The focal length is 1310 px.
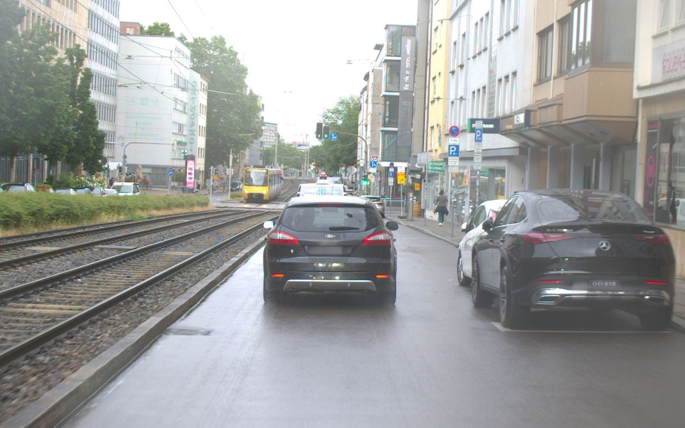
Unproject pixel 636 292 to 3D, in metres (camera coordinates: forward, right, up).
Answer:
(14.09, 3.16, -0.83)

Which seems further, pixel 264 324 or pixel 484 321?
pixel 484 321

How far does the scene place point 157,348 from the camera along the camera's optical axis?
1250cm

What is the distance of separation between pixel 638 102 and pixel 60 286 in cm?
1265

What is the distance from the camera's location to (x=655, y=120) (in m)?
26.2

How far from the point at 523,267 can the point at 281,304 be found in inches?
156

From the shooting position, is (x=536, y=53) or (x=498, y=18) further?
(x=498, y=18)

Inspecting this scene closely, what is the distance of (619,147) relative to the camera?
29923mm

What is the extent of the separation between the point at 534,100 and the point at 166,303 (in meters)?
25.9

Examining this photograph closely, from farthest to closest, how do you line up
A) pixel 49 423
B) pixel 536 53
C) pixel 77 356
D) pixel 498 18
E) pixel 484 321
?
pixel 498 18
pixel 536 53
pixel 484 321
pixel 77 356
pixel 49 423

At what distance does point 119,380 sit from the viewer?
10378 millimetres

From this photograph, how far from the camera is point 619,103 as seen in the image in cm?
2665

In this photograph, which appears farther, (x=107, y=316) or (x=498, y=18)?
(x=498, y=18)

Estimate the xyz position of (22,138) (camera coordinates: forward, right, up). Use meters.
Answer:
(69.51, -16.97, 3.98)

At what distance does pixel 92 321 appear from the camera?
576 inches

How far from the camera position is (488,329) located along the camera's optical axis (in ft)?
47.3

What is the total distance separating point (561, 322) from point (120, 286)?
29.1 ft

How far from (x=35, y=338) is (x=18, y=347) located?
39.2 inches

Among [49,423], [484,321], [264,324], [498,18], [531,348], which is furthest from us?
[498,18]

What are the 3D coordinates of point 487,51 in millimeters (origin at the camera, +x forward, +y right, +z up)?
(54614, 6029, 6708)

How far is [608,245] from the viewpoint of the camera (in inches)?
557

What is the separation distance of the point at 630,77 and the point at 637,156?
2.71 meters

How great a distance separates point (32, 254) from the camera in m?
28.5
